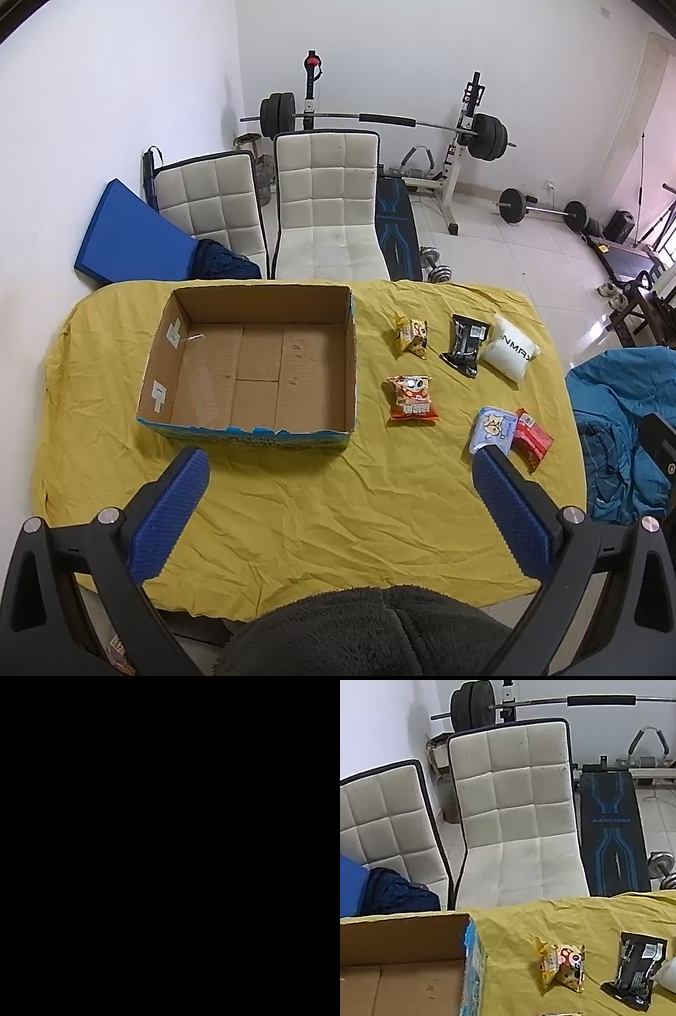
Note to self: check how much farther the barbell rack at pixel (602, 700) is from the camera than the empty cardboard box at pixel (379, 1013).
About 1.23 meters.
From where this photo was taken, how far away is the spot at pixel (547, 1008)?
About 0.55 meters.
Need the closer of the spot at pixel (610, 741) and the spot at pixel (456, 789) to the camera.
The spot at pixel (456, 789).
